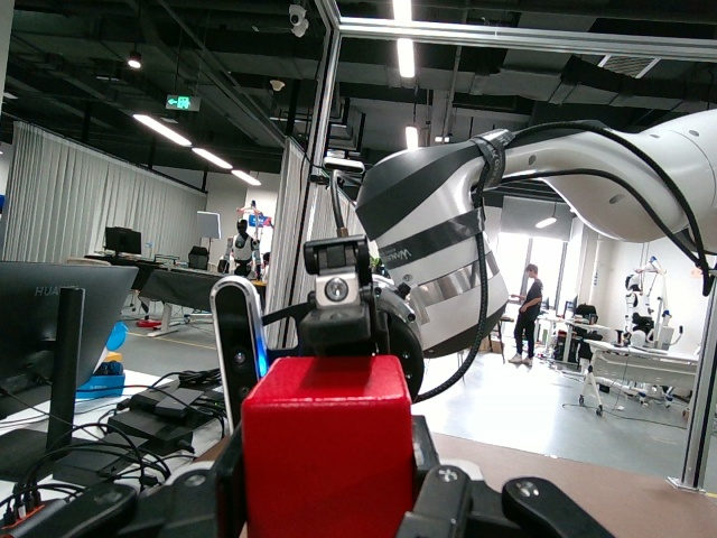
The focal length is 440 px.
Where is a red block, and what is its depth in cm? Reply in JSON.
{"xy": [325, 420], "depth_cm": 12.1}
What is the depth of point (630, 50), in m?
1.206
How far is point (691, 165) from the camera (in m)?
0.420
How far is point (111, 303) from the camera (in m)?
1.046
